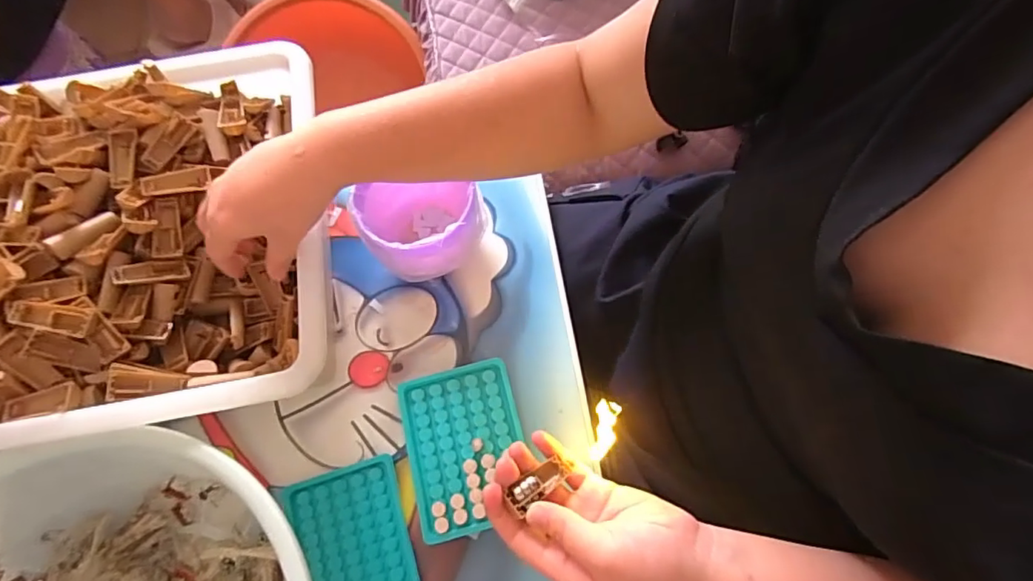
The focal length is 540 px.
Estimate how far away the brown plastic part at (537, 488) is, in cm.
35.0
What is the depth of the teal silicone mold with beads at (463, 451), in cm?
44.3
